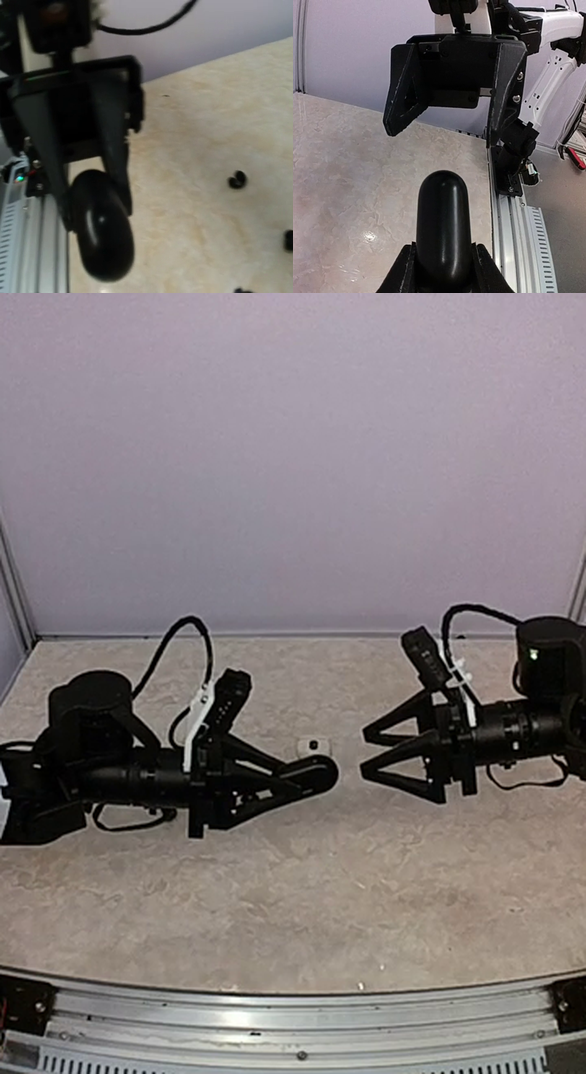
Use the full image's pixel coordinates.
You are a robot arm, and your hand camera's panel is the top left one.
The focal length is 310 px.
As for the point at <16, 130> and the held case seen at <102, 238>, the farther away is the point at <16, 130>.
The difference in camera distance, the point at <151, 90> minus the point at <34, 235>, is 9.3 inches.
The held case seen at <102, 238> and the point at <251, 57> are 27.0 inches apart.
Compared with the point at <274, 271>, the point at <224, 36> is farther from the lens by 16.8 inches.
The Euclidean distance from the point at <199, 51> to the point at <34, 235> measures 22.9 inches.
